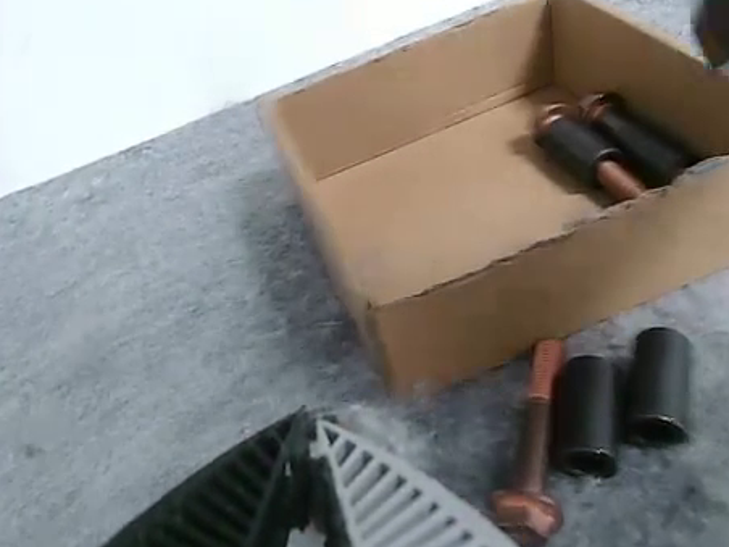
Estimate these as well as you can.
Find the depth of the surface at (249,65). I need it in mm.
446 millimetres

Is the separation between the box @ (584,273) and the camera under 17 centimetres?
No

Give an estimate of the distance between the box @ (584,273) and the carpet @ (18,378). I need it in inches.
9.3 inches

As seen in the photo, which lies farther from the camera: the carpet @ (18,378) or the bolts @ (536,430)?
The carpet

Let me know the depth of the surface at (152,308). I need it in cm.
32.2 centimetres

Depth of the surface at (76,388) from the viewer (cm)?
29.6 centimetres

